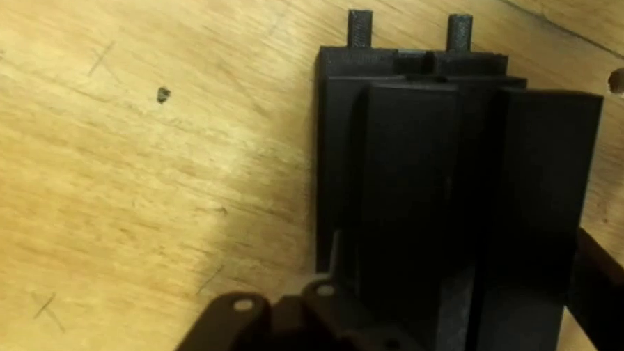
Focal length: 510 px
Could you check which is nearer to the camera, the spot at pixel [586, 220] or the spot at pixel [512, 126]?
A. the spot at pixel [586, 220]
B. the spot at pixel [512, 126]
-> B
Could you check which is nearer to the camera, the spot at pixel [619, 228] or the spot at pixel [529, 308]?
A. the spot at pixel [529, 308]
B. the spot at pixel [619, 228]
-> A
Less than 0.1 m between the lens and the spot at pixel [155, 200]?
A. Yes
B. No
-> B
